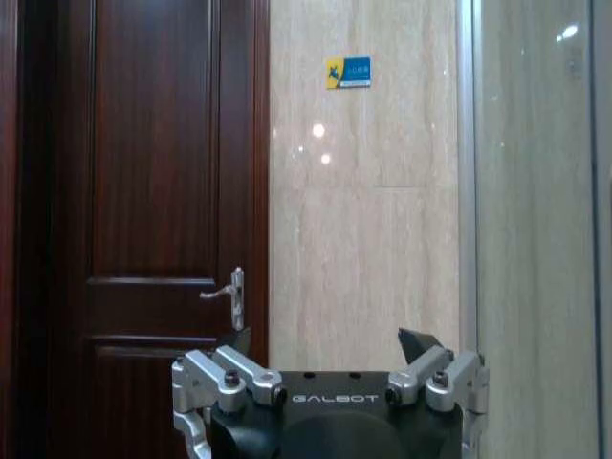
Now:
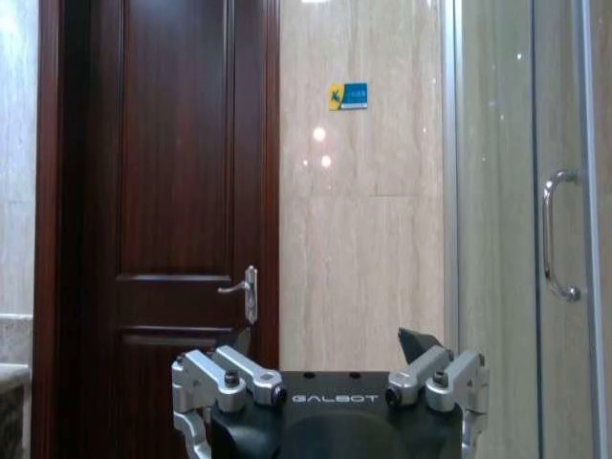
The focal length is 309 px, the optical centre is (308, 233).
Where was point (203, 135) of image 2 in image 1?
[184, 120]
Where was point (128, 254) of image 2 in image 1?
[101, 255]
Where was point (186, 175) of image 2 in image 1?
[166, 165]
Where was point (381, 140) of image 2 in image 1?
[386, 122]
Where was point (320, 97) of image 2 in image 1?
[316, 73]
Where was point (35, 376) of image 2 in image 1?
out of view
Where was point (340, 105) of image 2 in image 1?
[339, 83]
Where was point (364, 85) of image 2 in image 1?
[367, 60]
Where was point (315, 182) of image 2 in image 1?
[310, 171]
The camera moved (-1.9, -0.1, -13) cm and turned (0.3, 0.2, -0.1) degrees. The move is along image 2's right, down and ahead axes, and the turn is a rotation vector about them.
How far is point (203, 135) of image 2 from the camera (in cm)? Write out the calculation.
Same point in image 1: (184, 120)
Lens distortion: small, but non-square pixels can throw off triangulation
Depth by eye ≈ 114.1 cm
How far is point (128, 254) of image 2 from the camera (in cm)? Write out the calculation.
Same point in image 1: (101, 255)
Lens distortion: small
Corrected for the turn = (101, 255) rotated by (-0.3, -0.2, 0.1) degrees = (99, 256)
Parallax in x = 99 - 128 = -29 px
Pixels from centre = 99 - 308 = -209 px
Depth = (focal length × move right - pixels from centre × move ahead) / parallax = (309 × (-1.9) - (-209) × (-13)) / (-29) = (-587.1 - 2717) / (-29) = -3304.1 / (-29) = 113.9 cm
